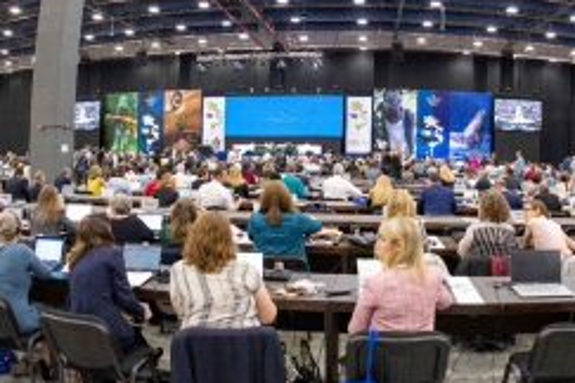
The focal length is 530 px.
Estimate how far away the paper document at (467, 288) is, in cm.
382.2
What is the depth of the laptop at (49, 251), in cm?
448.4
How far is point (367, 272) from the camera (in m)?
3.861
